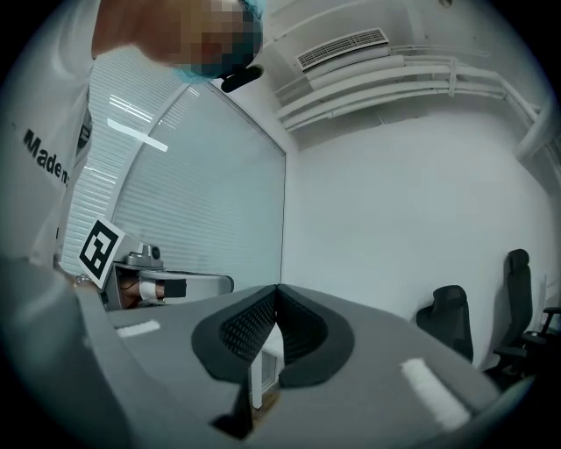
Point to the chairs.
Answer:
(450, 321)

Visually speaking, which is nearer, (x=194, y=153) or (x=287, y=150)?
(x=194, y=153)

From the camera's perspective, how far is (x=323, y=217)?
1.312 meters

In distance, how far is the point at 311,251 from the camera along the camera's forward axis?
1303mm

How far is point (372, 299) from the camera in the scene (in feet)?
2.911

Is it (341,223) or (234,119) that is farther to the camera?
(341,223)

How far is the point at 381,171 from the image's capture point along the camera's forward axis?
1.052 m

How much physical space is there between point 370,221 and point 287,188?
0.842 metres

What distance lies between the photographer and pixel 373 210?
3.427ft

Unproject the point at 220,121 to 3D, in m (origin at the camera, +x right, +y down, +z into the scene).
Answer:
(-0.408, -0.690, 0.725)

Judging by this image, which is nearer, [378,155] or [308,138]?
[378,155]

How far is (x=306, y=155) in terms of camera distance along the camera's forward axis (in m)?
1.598

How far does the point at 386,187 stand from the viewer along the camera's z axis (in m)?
1.011

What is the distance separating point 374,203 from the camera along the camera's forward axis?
3.448ft

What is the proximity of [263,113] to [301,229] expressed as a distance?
1272mm

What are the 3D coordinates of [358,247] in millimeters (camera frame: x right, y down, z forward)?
(683, 219, 1062)

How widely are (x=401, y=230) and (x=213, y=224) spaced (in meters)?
1.390

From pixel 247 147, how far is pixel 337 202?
963 millimetres
